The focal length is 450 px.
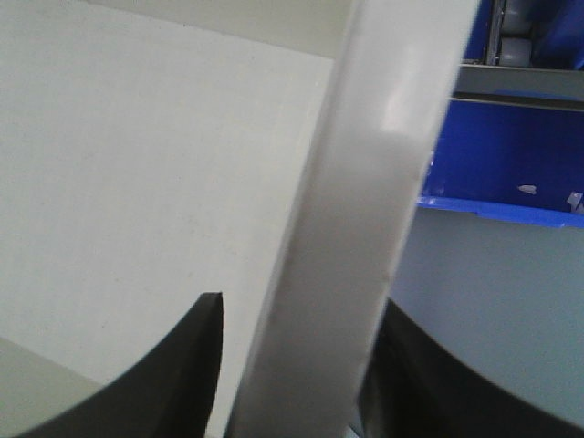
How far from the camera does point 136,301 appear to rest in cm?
30.3

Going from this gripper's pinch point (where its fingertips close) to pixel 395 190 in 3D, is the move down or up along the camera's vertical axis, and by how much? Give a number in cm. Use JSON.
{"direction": "up", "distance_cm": 3.2}

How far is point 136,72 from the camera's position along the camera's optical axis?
0.305m

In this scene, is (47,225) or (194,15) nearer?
(194,15)

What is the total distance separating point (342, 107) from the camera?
6.8 cm

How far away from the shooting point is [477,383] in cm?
7.6

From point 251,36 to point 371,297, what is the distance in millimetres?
246

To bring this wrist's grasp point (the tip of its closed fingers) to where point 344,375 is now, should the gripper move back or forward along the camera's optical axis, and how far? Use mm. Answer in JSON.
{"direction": "back", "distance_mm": 39}

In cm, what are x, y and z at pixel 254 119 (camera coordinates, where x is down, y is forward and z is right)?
(-5.5, 28.8, -2.4)

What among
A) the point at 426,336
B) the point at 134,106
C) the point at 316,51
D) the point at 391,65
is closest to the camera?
the point at 391,65

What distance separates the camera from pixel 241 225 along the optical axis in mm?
292

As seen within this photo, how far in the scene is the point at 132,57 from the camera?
30.6 centimetres

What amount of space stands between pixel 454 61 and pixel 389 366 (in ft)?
0.192

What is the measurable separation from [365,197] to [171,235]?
0.820 feet

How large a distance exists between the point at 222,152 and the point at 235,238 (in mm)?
56

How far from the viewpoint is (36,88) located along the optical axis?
1.077 feet

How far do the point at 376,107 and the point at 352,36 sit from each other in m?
0.011

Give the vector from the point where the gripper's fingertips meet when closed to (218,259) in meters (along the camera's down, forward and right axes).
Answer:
(0.006, 0.173, -0.047)

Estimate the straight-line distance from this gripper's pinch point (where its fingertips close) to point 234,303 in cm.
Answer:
17.9

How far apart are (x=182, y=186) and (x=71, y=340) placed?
0.137m

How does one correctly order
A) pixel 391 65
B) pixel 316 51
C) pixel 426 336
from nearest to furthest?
pixel 391 65
pixel 426 336
pixel 316 51

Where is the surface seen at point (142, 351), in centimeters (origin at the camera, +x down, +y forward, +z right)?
(9.8, 30.3, -9.9)

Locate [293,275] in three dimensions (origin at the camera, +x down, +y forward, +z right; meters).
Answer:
(0.011, 0.073, 0.000)

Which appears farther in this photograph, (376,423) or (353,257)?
(376,423)

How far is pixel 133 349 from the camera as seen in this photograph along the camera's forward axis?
299 millimetres

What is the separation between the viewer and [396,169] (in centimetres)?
6.9
